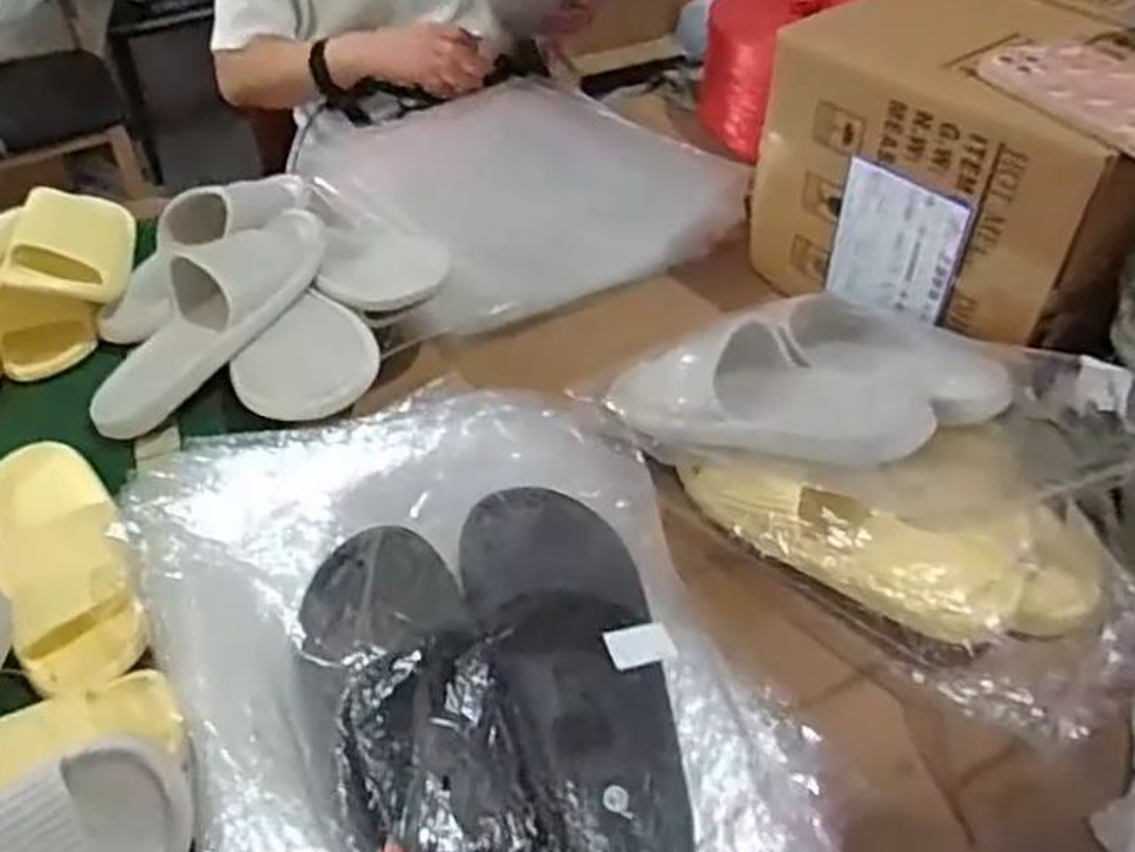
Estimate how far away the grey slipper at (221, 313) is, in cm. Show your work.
Edge pixels: (91, 421), (313, 218)
Physical size across the line of sight ≈ 26.6 cm
Size in pixels = √((313 - 91)² + (421 - 218)²) = 301 px
Focal length ≈ 940 px
Distance from the camera = focal length × physical size / size in pixels = 940 × 26.6 / 301 = 83.1 cm
